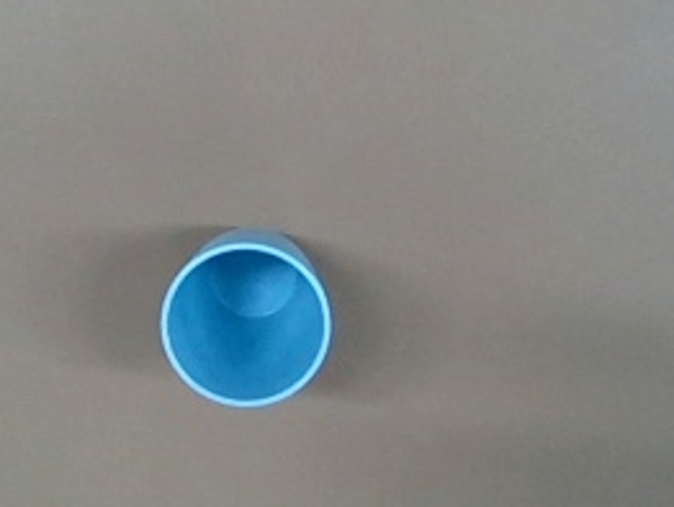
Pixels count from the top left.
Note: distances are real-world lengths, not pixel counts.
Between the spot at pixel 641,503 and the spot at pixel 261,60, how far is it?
Measured point to point, the spot at pixel 261,60 and the spot at pixel 641,503 are 33.7 cm apart.
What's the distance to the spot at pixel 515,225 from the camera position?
The distance from the camera to the spot at pixel 515,225 comes out to 56.2 cm.
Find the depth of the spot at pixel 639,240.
The z-distance from the camera to the spot at pixel 639,240 is 56.6 cm.
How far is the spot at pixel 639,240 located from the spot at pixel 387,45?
The spot at pixel 639,240 and the spot at pixel 387,45 sit about 17.7 cm from each other.
